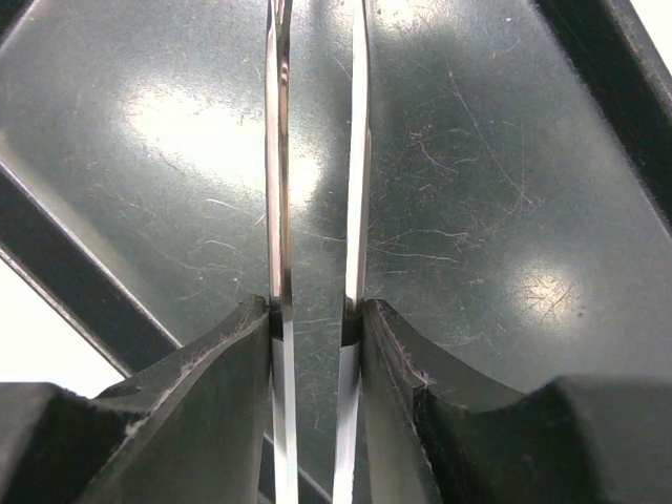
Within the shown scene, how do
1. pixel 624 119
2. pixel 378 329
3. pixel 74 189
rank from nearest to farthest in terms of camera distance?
pixel 378 329 < pixel 624 119 < pixel 74 189

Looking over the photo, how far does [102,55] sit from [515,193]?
0.174 meters

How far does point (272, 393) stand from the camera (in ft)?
0.443

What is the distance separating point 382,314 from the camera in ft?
0.399

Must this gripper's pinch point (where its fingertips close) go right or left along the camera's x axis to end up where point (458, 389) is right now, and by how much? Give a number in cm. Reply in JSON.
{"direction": "right", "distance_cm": 2.7}

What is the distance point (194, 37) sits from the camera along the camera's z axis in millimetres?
172

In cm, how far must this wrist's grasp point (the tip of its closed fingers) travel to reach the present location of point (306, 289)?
6.1

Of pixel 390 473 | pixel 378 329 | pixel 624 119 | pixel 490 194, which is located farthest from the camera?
pixel 490 194

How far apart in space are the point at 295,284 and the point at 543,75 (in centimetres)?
13.0

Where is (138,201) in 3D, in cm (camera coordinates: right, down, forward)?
(-8.9, -2.3, 20.2)

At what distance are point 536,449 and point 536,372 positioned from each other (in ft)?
0.642

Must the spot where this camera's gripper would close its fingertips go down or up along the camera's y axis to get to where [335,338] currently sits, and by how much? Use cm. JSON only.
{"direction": "down", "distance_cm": 2.3}

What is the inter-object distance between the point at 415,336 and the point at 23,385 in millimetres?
84

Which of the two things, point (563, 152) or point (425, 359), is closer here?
point (425, 359)

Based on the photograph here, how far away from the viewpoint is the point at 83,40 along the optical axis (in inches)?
6.98

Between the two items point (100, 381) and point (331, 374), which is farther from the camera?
point (100, 381)

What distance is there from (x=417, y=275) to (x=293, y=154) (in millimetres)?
74

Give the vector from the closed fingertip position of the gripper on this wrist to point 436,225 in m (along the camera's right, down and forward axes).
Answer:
(0.048, -0.029, 0.041)

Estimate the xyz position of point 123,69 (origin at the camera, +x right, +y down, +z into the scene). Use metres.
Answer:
(-0.086, -0.074, 0.180)

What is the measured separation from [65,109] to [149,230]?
0.061 meters

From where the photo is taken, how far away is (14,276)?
0.748 ft

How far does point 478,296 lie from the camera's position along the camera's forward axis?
0.201m

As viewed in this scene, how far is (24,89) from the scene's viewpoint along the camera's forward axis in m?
0.188

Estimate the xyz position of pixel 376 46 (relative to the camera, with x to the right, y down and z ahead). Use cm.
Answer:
(1.5, -7.5, 16.6)

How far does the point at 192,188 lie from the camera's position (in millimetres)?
197

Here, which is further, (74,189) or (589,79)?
(74,189)

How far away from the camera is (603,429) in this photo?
0.103 feet
